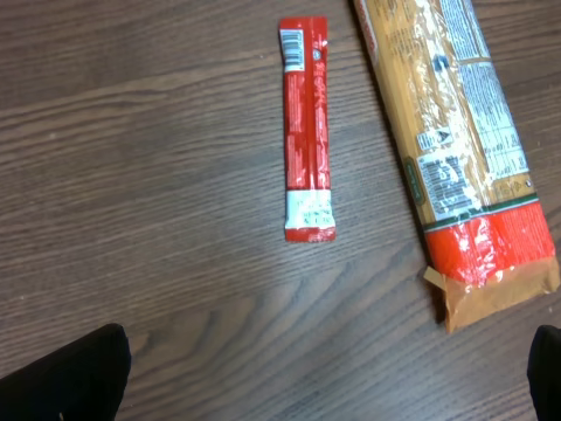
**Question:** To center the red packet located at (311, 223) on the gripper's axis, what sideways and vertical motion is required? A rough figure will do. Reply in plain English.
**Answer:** To line the gripper up with the red packet located at (311, 223) in its own frame, it should move 0.01 metres left and 0.05 metres down.

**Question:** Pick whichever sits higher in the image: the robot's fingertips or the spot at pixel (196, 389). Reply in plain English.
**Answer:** The robot's fingertips are higher in the image.

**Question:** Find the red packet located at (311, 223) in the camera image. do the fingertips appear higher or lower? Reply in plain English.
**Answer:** In the camera image, the fingertips appear lower than the red packet located at (311, 223).

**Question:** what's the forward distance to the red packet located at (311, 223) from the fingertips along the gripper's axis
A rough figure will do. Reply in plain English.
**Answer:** The gripper's remaining advance to be level with the red packet located at (311, 223) is 0.15 metres.

